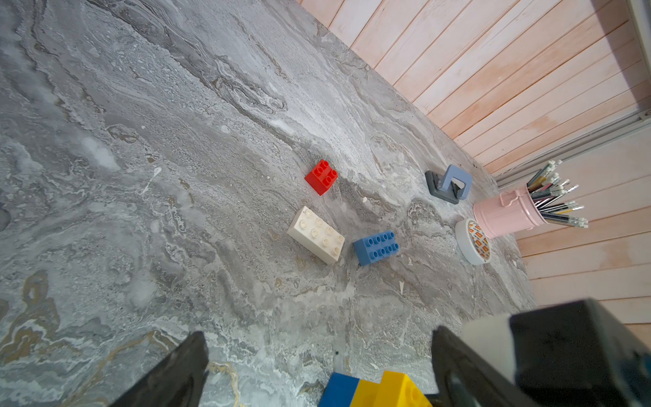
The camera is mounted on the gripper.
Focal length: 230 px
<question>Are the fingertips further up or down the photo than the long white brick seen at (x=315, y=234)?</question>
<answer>down</answer>
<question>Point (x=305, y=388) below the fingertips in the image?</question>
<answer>yes</answer>
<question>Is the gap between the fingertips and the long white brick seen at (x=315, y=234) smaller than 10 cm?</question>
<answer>no</answer>
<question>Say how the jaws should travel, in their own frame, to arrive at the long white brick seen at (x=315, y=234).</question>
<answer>left: 0.5 cm, down: 5.2 cm, forward: 15.3 cm</answer>
